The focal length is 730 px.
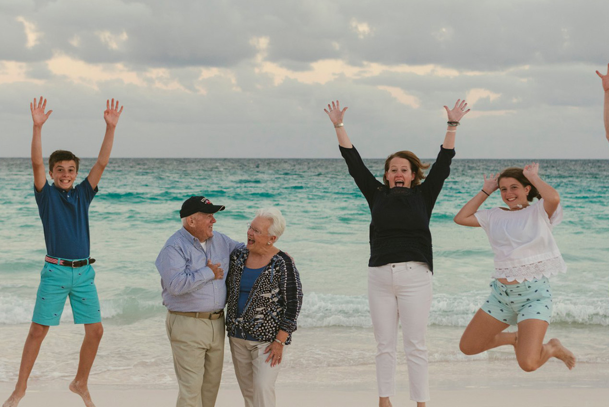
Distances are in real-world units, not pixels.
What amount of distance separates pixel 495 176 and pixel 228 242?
7.57 ft

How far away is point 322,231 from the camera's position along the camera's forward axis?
22.4 metres

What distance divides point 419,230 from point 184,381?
2020mm

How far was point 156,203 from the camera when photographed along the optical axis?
2793 centimetres

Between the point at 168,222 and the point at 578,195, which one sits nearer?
the point at 168,222

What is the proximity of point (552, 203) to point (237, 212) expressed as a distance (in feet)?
70.9

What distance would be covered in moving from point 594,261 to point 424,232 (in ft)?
46.1

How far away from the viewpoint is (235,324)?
505cm

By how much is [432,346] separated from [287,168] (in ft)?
152

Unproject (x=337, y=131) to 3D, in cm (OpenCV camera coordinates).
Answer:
(25, -57, 587)

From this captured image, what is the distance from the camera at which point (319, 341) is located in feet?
33.1

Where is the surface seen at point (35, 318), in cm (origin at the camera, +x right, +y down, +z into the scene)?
(-218, 93, 582)

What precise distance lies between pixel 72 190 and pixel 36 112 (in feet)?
2.25

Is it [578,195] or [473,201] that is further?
[578,195]

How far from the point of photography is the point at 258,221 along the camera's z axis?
196 inches

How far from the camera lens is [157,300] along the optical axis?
12.6 metres

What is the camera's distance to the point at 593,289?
47.4ft

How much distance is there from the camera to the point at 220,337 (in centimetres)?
513

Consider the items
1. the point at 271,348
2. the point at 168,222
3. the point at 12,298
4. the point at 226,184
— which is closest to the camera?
the point at 271,348

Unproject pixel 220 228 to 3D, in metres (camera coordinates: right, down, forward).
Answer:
(-2.58, 0.78, 22.53)

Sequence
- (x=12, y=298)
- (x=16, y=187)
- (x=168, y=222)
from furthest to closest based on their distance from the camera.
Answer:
(x=16, y=187) → (x=168, y=222) → (x=12, y=298)

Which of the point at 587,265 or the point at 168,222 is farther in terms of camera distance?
the point at 168,222

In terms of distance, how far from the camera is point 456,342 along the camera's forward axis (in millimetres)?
10148
